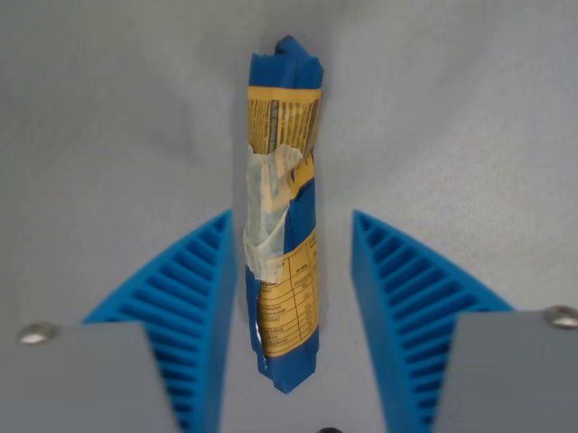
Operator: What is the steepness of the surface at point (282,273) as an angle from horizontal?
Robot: 35 degrees.
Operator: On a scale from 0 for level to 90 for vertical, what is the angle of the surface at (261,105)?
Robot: 53 degrees.
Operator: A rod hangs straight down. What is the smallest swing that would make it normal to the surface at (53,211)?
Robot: 0 degrees.
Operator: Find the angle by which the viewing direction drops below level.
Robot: 68 degrees.
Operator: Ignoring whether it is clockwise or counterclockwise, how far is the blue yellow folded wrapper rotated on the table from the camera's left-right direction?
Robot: 89 degrees.
